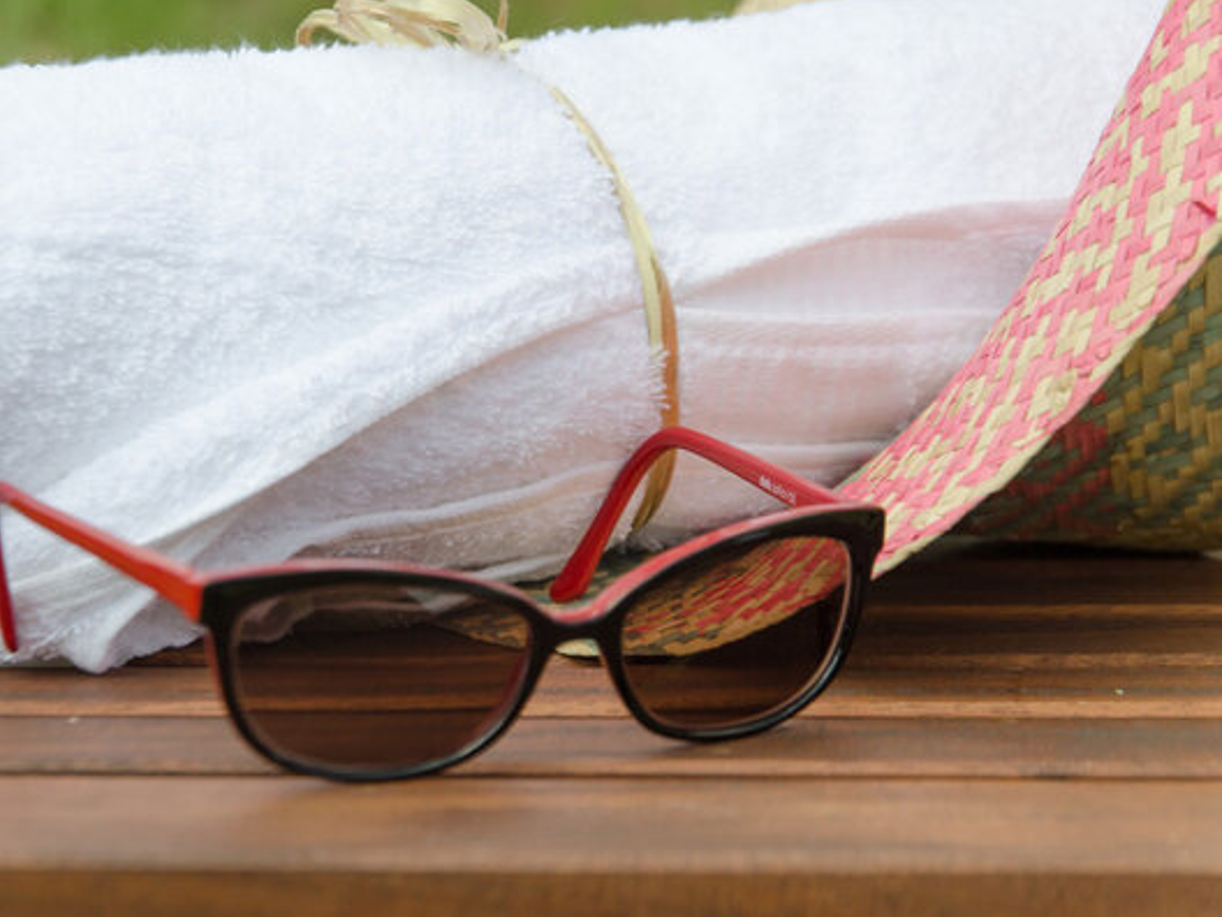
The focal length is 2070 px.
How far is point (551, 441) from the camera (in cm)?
42.5
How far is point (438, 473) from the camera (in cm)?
42.0
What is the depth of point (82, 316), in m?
0.397
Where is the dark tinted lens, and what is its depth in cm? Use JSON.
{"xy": [376, 672], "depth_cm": 40.2}
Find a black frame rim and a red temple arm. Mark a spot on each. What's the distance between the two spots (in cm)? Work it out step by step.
Black frame rim: at (551, 637), depth ≈ 36.8 cm
Red temple arm: at (639, 468), depth ≈ 43.4 cm
Gap in the image plane ≈ 3.5 cm
Depth gap = 43.4 − 36.8 = 6.6 cm
Straight-line distance = √(gap in the image plane² + depth gap²) = √(3.5² + 6.6²) = 7.5 cm
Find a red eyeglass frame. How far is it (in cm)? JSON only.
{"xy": [547, 628], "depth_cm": 36.8}
